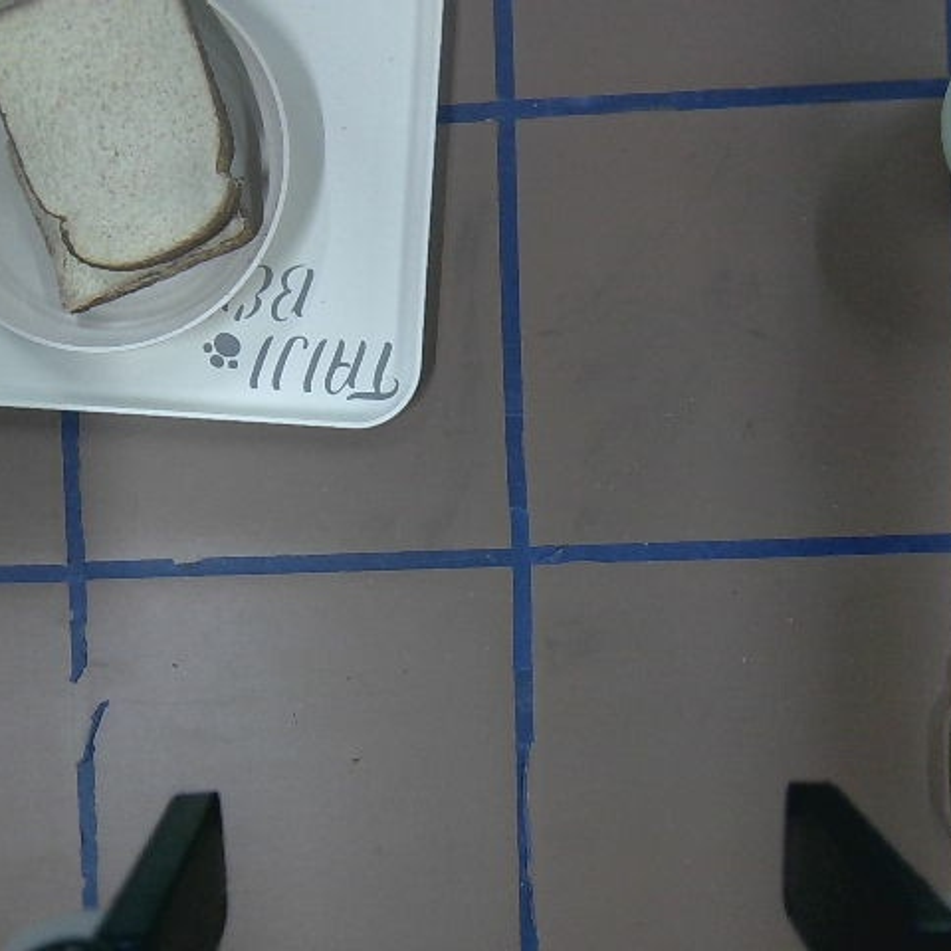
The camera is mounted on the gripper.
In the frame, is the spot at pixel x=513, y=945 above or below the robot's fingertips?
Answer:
below
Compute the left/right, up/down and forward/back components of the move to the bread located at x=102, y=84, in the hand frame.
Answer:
17 centimeters to the left, 22 centimeters up and 31 centimeters forward
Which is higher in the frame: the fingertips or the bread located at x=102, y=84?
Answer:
the bread located at x=102, y=84
